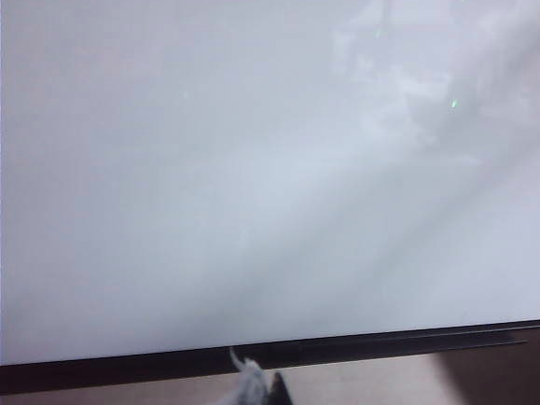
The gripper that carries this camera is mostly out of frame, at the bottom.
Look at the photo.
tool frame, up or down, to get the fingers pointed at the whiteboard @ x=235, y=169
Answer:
down
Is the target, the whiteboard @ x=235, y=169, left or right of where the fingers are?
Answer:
left
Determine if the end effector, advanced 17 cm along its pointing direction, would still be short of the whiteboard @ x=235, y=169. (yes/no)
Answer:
yes
